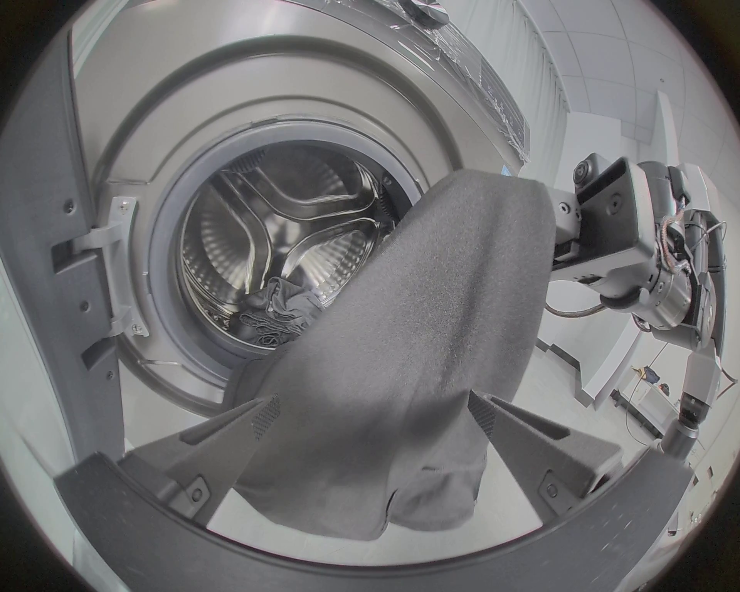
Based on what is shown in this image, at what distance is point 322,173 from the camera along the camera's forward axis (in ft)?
1.347

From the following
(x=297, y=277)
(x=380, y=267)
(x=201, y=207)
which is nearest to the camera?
(x=380, y=267)

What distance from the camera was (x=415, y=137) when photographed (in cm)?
17.7

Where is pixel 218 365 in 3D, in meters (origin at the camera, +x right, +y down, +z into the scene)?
(-0.174, 0.081, 0.189)

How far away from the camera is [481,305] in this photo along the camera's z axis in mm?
103

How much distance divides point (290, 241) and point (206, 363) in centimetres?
32.8

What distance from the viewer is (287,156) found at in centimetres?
35.0

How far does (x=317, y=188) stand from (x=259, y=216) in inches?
5.68

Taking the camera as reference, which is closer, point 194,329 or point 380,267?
point 380,267

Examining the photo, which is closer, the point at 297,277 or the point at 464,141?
the point at 464,141

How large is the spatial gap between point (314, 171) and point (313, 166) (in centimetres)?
1.2

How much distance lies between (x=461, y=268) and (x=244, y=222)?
43.4 centimetres

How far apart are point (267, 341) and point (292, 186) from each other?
1.059 ft

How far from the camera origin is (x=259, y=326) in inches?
14.08

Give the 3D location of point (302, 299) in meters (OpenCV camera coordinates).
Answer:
(-0.146, 0.011, 0.424)

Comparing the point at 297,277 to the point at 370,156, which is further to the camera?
the point at 297,277

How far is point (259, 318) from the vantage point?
371 mm

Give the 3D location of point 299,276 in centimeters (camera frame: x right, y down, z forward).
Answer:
(-17.8, -4.7, 49.0)

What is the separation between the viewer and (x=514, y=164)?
25.8cm

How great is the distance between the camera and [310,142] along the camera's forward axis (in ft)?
0.453

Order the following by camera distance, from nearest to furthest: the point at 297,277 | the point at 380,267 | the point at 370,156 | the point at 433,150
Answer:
the point at 380,267 → the point at 370,156 → the point at 433,150 → the point at 297,277

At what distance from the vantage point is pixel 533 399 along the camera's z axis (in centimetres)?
90.8

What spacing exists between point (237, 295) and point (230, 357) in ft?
0.722
